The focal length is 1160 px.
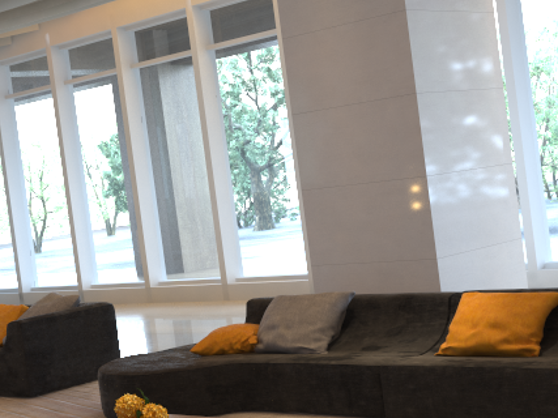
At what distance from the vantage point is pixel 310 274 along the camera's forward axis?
1281 cm

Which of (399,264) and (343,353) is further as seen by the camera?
(399,264)

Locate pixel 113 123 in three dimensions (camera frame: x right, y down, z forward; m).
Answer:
(-2.17, -1.12, 15.09)

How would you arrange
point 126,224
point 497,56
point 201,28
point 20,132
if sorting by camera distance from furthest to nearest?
point 20,132
point 126,224
point 201,28
point 497,56

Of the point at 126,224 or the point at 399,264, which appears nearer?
the point at 399,264

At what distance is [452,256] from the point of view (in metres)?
8.86

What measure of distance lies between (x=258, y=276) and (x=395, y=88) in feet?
17.2

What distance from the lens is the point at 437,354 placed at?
20.9ft

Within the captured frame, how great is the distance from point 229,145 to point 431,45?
5.20m

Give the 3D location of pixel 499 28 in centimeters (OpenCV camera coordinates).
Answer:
(207, -170, 1091)

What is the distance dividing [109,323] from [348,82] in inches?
104

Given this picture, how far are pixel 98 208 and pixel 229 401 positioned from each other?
8.89 metres

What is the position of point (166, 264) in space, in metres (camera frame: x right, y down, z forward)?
(-1.43, 0.71, 14.69)

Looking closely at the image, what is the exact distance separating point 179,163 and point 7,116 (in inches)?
138

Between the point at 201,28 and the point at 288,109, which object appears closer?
the point at 288,109

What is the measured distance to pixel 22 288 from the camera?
1647cm

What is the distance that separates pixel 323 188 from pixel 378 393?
3330 mm

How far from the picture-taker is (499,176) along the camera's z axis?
9445mm

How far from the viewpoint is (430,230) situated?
871 cm

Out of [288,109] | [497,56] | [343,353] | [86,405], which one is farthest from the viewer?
[288,109]

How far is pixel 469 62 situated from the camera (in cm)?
924

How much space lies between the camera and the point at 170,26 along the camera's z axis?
1419cm

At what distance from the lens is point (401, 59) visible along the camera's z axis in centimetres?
872
